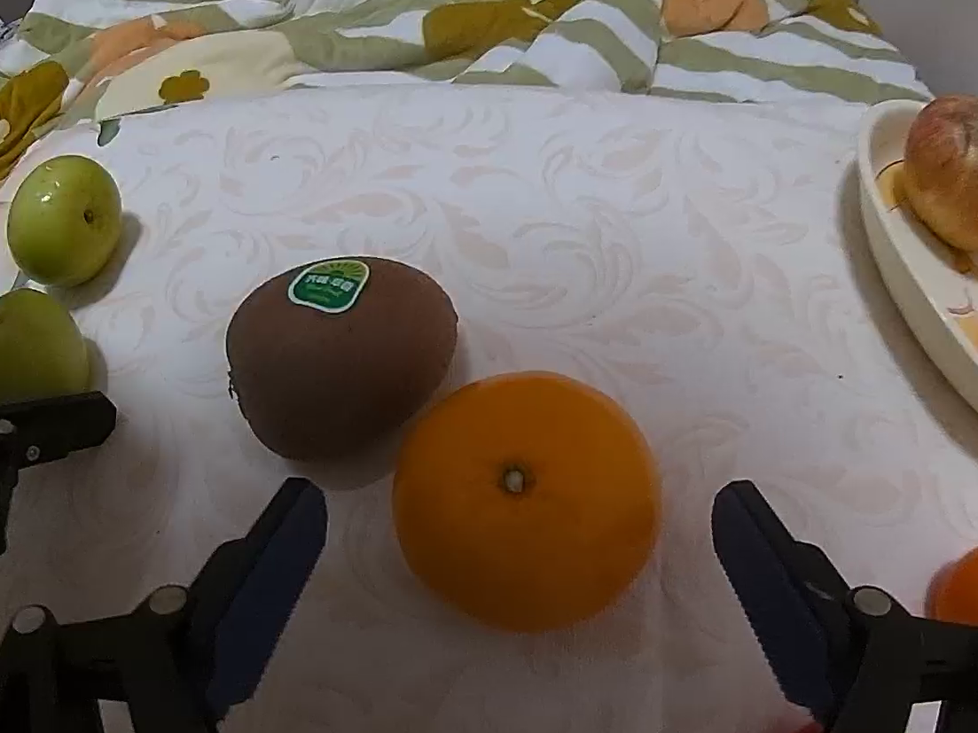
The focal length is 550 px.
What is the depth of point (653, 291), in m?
0.179
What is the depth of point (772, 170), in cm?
21.6
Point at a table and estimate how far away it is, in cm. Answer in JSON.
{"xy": [604, 199], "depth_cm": 20.0}
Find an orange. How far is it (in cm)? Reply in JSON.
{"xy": [526, 501], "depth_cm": 9.6}
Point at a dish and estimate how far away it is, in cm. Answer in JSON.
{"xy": [950, 323], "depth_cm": 13.4}
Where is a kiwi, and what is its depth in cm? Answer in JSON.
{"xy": [340, 354], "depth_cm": 12.1}
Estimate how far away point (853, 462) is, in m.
0.148
